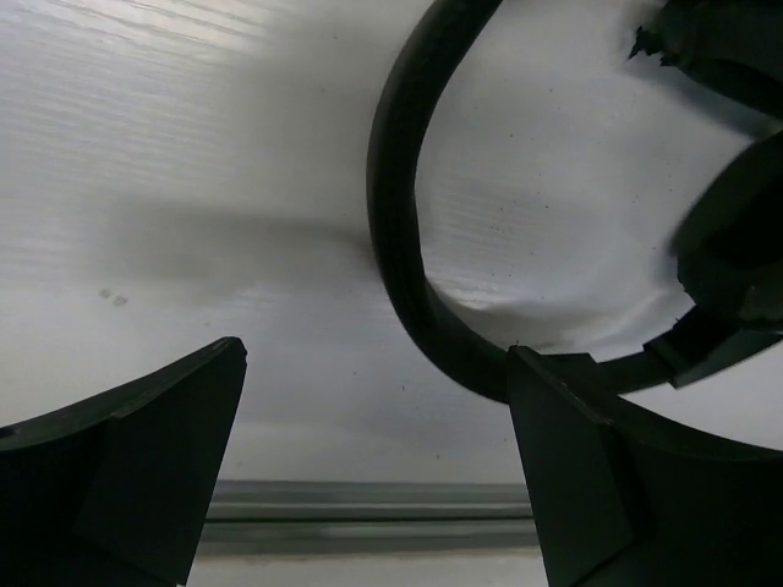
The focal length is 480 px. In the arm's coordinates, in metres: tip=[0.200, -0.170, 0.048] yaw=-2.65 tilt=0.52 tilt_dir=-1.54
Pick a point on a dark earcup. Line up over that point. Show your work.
Dark earcup: pixel (729, 237)
Where the gripper would land: (349, 296)
Gap right in the image ≈ 0.141 m
Gap up in the image ≈ 0.024 m
Image right, in the arm's axes = (cos(yaw), sin(yaw)) = (cos(-2.65), sin(-2.65)) = (-0.882, -0.472)
Image up, in the arm's axes = (-sin(yaw), cos(yaw)) = (0.472, -0.882)
Move = gap right × image right + gap up × image up = 0.141 × (-0.882, -0.472) + 0.024 × (0.472, -0.882) = (-0.113, -0.088) m
Goal = tip + move = (0.200, -0.170) + (-0.113, -0.088) = (0.087, -0.258) m
Length of the move = √((-0.113)² + (-0.088)²) = 0.143 m
Lined up before the move (within 0.02 m)? 0.143 ≥ 0.02, so no
